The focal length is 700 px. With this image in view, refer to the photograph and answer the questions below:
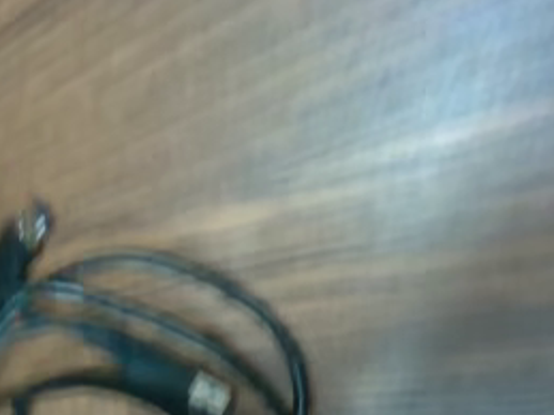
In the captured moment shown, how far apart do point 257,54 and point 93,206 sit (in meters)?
0.08

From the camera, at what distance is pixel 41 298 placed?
0.26 m

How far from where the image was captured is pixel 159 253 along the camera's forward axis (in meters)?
0.24

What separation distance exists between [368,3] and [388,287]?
0.284 ft

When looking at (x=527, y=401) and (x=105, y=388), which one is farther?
(x=105, y=388)

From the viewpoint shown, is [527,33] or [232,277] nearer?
[527,33]

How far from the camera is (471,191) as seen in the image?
0.22 metres

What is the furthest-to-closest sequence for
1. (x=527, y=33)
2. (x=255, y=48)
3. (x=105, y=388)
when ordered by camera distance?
(x=105, y=388) → (x=255, y=48) → (x=527, y=33)

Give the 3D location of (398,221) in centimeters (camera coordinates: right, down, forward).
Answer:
(3.6, 0.5, 22.3)

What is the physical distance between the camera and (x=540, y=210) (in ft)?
0.70

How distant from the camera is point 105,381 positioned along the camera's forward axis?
0.25m

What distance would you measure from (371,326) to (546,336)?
4.9cm

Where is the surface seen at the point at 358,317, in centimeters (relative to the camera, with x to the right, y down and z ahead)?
(2.5, 3.5, 22.7)

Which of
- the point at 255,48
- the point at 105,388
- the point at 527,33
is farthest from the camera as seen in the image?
the point at 105,388

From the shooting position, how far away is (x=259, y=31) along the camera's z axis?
0.23 m

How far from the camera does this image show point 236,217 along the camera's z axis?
23.6 cm

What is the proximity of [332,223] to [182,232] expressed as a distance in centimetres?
5.2

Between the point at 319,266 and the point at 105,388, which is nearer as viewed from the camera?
the point at 319,266

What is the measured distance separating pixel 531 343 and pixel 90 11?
18.0 cm

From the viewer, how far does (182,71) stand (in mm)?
239

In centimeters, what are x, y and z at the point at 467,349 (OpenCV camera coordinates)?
(5.6, 4.3, 21.9)

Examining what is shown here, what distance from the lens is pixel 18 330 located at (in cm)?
26.2

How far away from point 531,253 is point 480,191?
0.89 inches
